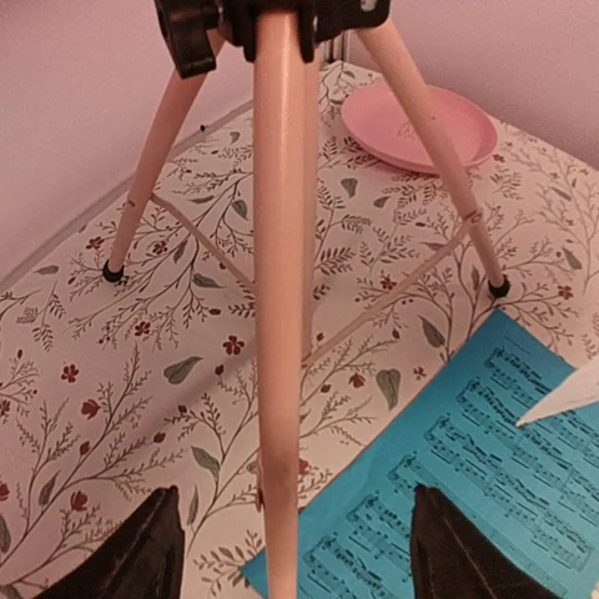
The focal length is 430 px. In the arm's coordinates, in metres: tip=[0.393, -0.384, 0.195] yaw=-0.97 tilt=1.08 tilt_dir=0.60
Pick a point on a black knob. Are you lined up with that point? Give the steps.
Black knob: pixel (186, 19)
Spot straight below the gripper: (297, 529)
Offset right in the picture ≈ -0.028 m
Offset up in the picture ≈ 0.100 m
Picture right, in the arm's axes = (cos(yaw), sin(yaw)) = (cos(-0.97), sin(-0.97)) = (0.565, -0.825)
Picture up, in the arm's axes = (-sin(yaw), cos(yaw)) = (0.825, 0.565)
Move = offset right × picture right + offset up × picture up = -0.028 × (0.565, -0.825) + 0.100 × (0.825, 0.565) = (0.067, 0.080) m
Goal = tip + move = (0.393, -0.384) + (0.067, 0.080) = (0.460, -0.304) m
Length of the move = √(0.067² + 0.080²) = 0.104 m
Lined up (within 0.02 m)? 0.104 ≥ 0.02, so no
